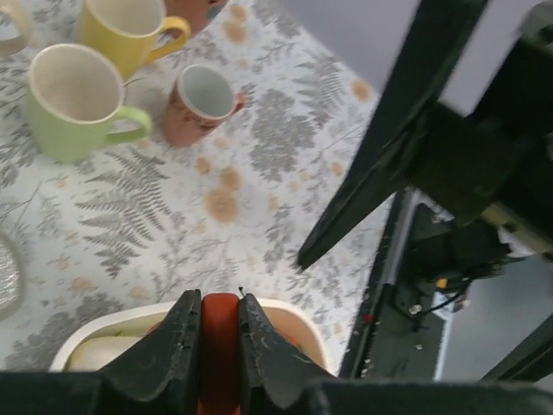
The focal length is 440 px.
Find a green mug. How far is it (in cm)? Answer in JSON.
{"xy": [77, 107], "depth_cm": 45.5}
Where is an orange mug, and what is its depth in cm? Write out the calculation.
Location: (205, 101)
Edge pixels: (166, 135), (224, 77)
Size in pixels = sqrt((224 - 166)**2 + (135 - 77)**2) = 82 px
True size ~ 9.3 cm
Depth = focal length * true size / size in pixels = 440 * 9.3 / 82 = 49.9 cm
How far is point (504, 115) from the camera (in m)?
0.18
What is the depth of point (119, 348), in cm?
35.0
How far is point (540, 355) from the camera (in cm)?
15.1
